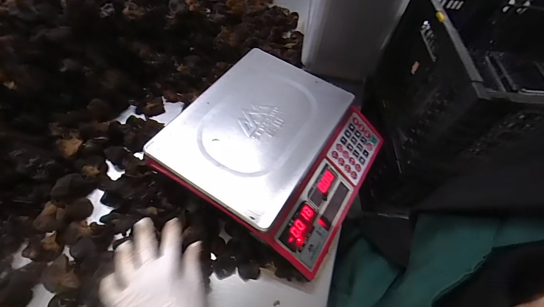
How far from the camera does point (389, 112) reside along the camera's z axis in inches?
26.52

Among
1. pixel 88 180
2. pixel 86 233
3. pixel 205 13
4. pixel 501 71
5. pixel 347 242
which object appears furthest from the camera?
pixel 501 71

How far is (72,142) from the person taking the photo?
1.544ft

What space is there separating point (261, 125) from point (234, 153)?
65mm

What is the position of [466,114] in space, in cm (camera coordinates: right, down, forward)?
(29.3, -5.8, 40.4)

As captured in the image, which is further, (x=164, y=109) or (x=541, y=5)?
(x=541, y=5)

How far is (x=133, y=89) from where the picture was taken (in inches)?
22.27

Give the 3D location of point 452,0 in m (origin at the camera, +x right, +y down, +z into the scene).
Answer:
(0.425, -0.359, 0.630)

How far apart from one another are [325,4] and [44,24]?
51.3cm

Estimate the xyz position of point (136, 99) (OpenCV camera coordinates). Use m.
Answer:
(-0.283, -0.112, 0.559)

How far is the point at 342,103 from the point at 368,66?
235 millimetres

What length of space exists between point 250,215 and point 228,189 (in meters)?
0.05

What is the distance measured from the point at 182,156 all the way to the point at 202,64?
305mm

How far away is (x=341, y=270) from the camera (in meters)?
0.47

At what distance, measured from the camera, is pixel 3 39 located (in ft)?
1.39

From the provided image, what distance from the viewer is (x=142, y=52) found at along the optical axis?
0.56 m

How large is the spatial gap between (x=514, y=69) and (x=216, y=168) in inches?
34.05

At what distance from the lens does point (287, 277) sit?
1.361 ft

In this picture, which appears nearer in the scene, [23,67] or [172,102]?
[23,67]

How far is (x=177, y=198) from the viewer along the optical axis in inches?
17.61

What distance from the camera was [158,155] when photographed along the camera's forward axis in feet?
1.28

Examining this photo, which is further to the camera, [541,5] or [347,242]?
[541,5]

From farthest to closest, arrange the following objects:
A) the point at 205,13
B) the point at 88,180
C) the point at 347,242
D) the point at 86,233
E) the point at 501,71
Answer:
the point at 501,71
the point at 205,13
the point at 347,242
the point at 88,180
the point at 86,233
